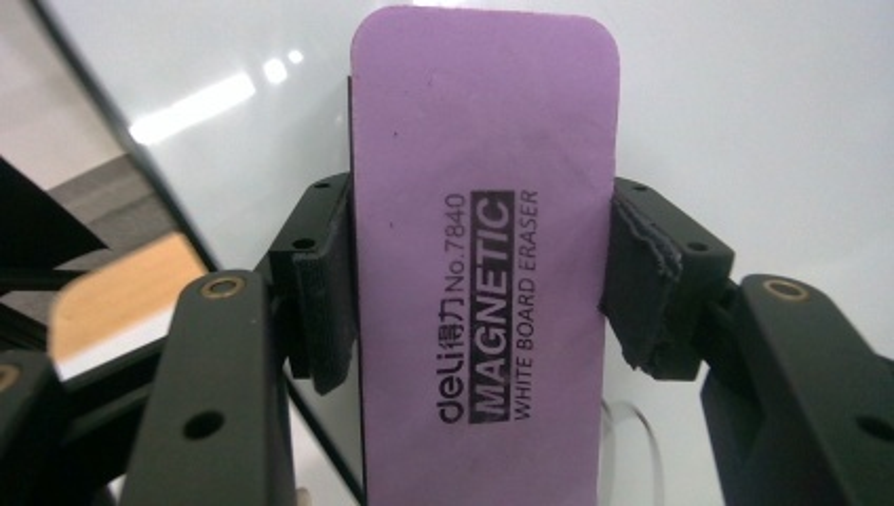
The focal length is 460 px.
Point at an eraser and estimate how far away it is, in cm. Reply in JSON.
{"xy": [486, 87], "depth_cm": 9.0}
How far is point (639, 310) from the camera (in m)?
0.087
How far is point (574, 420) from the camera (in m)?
0.105
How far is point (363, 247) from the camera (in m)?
0.092
